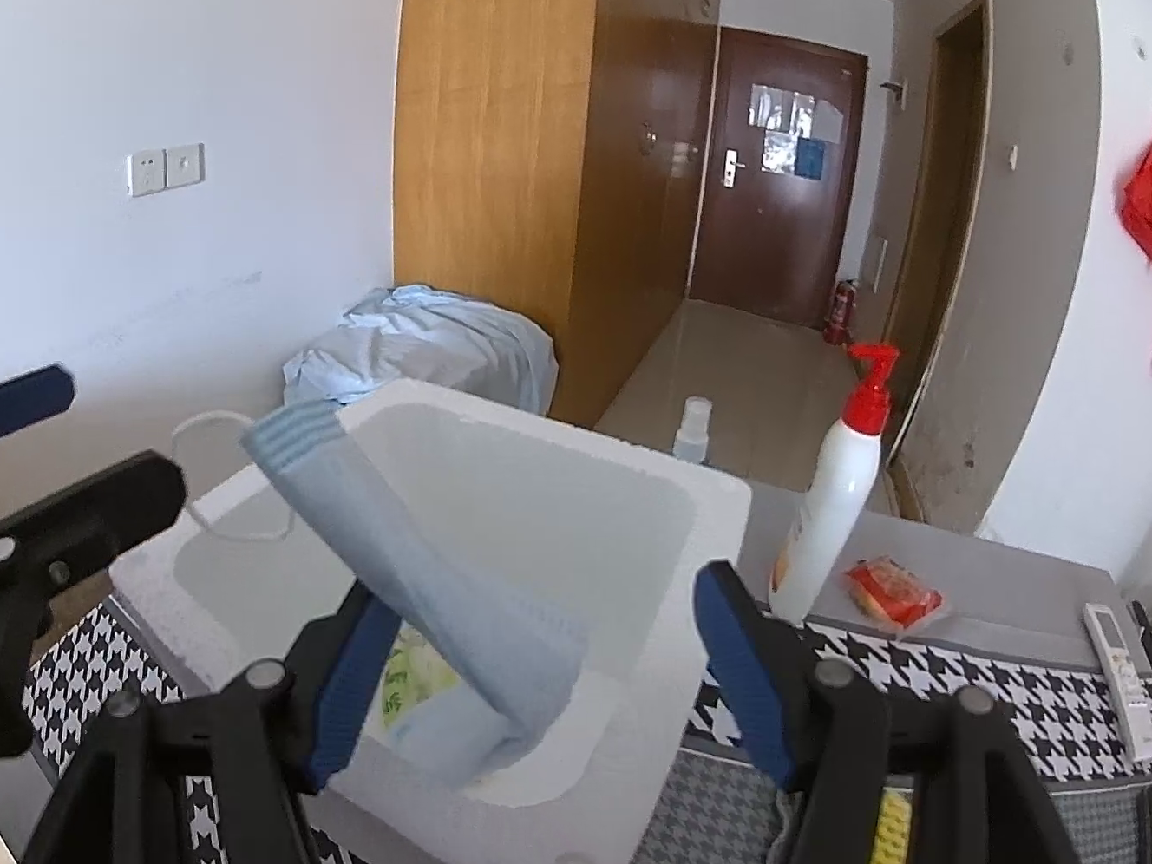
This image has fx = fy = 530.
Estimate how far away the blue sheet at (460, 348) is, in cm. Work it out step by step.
True size ~ 66.0 cm
Edge pixels: (309, 341), (555, 353)
Size in the image = sqrt((555 - 309)**2 + (353 - 341)**2) = 246 px
Distance = focal length * true size / size in the image = 530 * 66.0 / 246 = 142.2 cm
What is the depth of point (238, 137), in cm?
88.5
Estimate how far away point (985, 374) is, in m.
1.20
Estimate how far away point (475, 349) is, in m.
1.28
